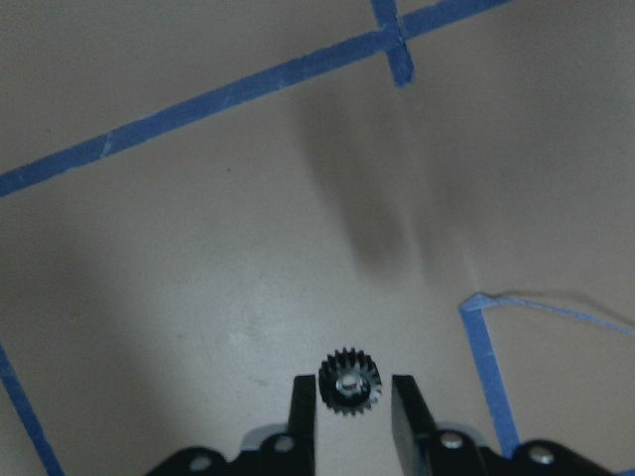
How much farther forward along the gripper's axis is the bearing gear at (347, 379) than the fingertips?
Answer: It's 21 millimeters.
